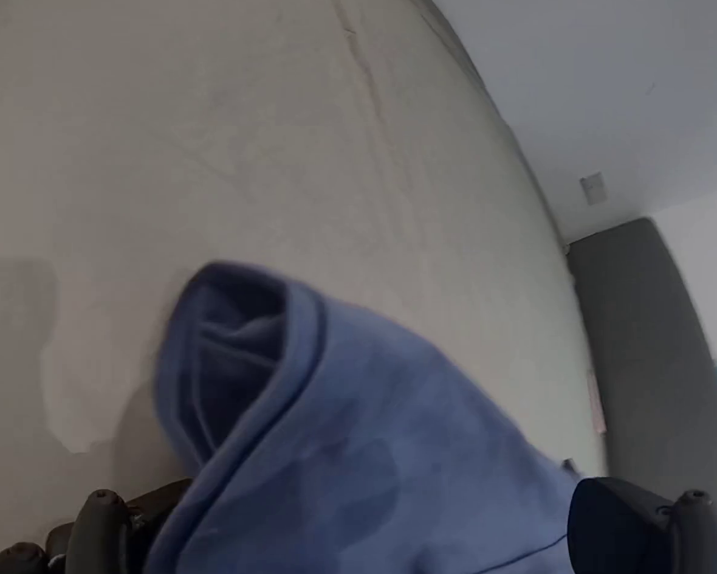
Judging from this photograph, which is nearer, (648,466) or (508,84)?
(648,466)

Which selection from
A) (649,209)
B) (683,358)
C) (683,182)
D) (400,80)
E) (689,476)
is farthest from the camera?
(649,209)

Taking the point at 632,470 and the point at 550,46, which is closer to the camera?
the point at 632,470

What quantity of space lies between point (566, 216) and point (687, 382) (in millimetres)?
977

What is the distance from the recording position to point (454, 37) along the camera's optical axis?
92.6 centimetres

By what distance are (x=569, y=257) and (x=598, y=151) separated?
54.5cm

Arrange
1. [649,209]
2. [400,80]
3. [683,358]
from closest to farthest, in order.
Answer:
[400,80], [683,358], [649,209]

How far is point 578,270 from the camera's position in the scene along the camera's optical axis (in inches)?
55.53

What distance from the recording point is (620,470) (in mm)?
837

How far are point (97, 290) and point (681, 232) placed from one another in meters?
1.936

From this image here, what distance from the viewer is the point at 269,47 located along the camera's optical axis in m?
0.171

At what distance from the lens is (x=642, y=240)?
48.57 inches

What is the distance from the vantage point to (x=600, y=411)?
38.51 inches

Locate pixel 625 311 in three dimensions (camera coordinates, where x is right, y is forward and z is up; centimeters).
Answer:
(110.2, 114.2, -7.8)

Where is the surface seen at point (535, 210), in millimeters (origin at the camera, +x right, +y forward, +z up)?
(503, 901, 232)

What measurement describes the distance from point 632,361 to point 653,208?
2.870 feet

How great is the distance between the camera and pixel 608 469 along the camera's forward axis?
86.7cm

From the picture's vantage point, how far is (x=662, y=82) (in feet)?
2.784

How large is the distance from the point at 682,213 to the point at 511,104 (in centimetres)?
105.4

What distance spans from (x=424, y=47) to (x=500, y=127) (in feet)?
1.828

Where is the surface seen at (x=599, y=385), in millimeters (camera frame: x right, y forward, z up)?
(919, 1066, -364)

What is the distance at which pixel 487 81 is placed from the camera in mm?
1102

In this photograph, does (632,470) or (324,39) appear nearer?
(324,39)
